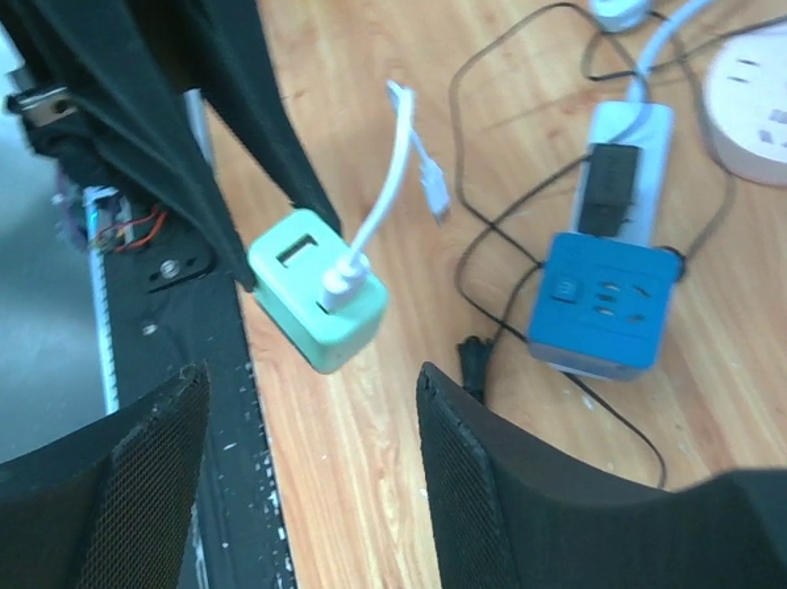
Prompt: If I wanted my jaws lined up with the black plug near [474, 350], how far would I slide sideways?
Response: Probably 9.4 cm right.

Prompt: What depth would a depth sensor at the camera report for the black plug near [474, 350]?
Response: That's 36.2 cm.

